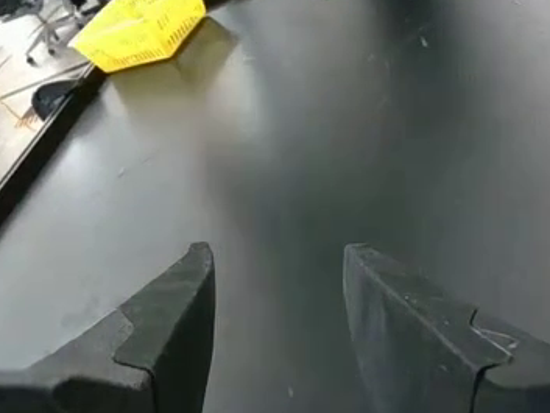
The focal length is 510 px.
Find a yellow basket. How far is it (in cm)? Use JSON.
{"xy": [145, 22], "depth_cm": 54.9}
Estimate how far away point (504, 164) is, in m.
0.24
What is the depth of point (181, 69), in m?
0.55
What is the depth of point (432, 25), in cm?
35.8
